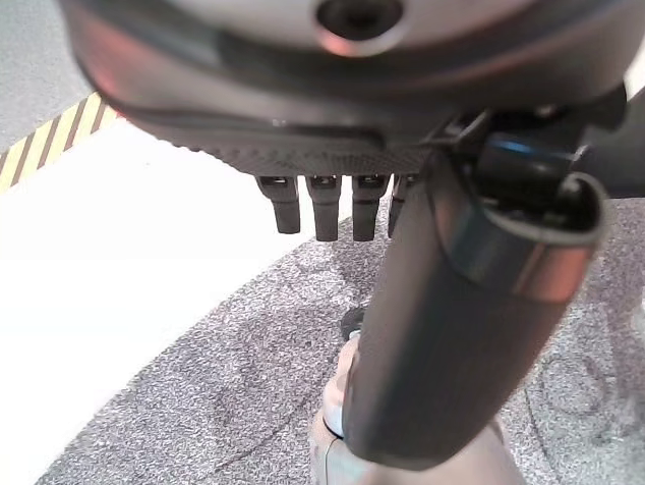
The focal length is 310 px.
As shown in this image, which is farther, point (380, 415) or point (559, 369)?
point (559, 369)

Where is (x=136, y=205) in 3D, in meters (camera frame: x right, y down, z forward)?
(-0.313, -0.062, 0.545)

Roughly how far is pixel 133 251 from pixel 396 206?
0.519 m

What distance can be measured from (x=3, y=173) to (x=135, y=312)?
15.44 inches

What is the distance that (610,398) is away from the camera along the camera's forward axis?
0.434 meters

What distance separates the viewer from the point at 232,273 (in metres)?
0.508

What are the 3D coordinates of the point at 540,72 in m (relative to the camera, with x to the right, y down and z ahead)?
(0.032, -0.025, 0.045)

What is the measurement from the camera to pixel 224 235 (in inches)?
20.46

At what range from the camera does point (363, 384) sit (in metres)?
0.067

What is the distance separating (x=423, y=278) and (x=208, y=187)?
1.768ft

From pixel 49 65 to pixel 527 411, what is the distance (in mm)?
1024

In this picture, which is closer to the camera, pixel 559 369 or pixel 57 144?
pixel 559 369

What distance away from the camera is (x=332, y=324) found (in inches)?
18.99

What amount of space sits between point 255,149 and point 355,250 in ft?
1.427

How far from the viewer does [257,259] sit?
50.8 centimetres

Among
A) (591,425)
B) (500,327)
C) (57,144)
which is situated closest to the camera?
(500,327)

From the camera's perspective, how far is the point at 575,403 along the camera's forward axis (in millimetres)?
436

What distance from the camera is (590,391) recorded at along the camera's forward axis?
437 mm

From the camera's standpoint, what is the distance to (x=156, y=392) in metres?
0.484

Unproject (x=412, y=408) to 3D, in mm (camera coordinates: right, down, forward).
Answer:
(19, 34, 61)

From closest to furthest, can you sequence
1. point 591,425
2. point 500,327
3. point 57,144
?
point 500,327
point 591,425
point 57,144

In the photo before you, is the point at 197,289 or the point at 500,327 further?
the point at 197,289

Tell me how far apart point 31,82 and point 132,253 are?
1.336ft
